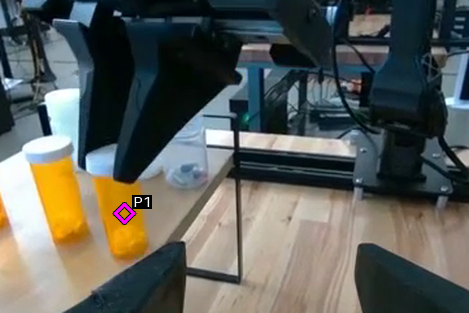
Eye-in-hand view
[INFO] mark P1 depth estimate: 237 mm.
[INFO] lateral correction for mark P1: Left.
